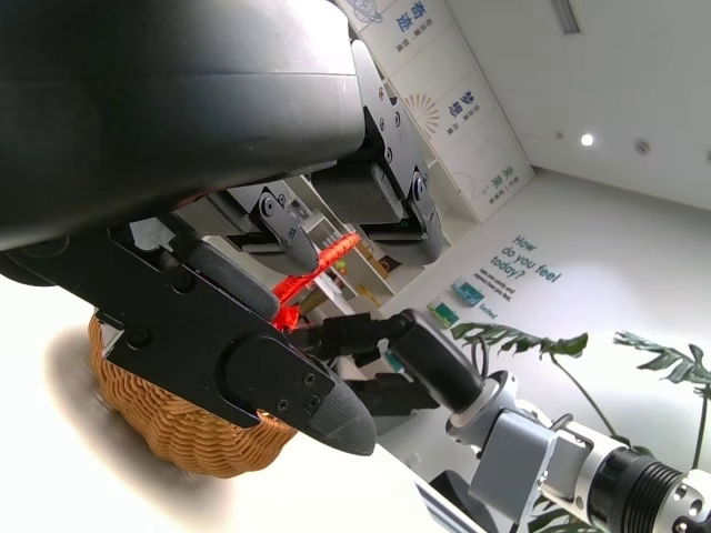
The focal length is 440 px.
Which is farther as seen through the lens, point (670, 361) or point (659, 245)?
point (659, 245)

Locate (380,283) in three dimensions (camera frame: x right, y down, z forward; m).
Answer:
(0.180, 0.163, 4.198)

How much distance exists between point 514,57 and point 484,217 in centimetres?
141.8

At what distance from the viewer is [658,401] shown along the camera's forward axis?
2206 millimetres

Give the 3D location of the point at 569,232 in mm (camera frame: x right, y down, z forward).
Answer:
(1554, -255, 3280)

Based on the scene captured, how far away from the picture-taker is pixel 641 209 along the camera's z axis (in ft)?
9.768

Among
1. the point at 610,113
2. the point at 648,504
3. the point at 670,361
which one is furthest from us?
the point at 610,113

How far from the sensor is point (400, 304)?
158.39 inches

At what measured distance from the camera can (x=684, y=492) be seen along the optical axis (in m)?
0.279

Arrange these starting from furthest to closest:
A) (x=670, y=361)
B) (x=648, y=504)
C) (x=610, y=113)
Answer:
(x=610, y=113), (x=670, y=361), (x=648, y=504)

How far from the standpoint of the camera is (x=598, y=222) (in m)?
3.162

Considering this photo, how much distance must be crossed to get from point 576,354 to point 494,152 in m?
2.371

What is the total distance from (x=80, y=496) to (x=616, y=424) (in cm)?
259.4

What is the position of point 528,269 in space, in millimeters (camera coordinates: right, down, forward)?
(1257, 20, 3315)

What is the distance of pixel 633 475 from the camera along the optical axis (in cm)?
30.2

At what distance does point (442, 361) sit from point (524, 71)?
3.273 metres

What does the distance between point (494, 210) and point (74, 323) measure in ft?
13.146

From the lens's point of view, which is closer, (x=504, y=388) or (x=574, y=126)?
(x=504, y=388)

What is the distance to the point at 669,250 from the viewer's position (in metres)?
2.662

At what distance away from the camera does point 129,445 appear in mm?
295

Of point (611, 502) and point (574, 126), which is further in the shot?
point (574, 126)

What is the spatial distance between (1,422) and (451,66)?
3.699m

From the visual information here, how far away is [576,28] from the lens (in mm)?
2428
